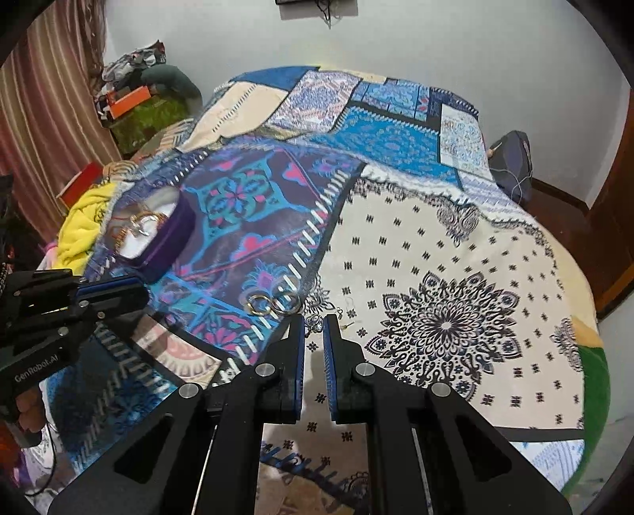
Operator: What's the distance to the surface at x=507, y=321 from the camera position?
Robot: around 10.9 cm
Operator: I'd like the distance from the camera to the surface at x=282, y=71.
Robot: around 57.4 cm
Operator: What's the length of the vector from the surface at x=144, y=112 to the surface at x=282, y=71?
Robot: around 113.2 cm
